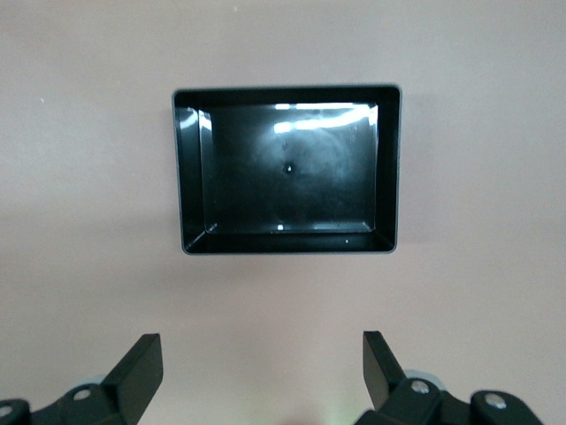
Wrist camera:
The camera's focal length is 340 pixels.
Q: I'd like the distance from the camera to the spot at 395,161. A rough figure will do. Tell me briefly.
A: 498 millimetres.
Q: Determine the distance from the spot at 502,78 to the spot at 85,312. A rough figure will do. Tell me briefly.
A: About 845 millimetres, straight-line.
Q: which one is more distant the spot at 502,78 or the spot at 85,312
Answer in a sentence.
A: The spot at 85,312 is the farther one.
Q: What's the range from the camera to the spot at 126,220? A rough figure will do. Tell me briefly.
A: About 616 millimetres.
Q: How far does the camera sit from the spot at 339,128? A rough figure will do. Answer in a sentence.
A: It's roughly 577 millimetres from the lens.
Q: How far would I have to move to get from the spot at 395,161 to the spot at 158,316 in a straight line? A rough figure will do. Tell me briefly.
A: Close to 503 millimetres.
